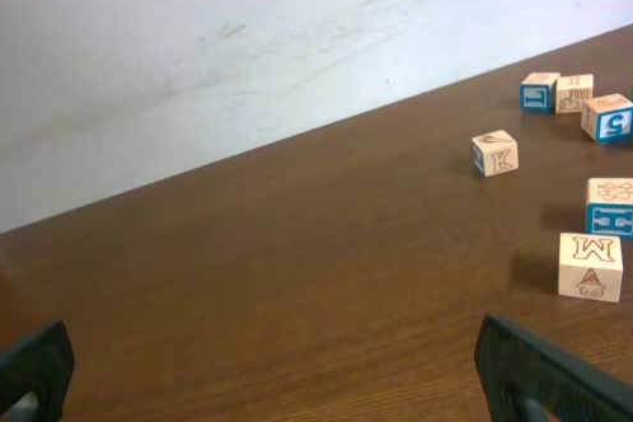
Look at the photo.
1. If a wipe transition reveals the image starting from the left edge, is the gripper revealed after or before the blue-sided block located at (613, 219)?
before
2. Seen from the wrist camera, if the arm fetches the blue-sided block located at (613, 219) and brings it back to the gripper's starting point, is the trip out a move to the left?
no
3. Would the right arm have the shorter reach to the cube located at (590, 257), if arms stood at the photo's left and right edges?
yes
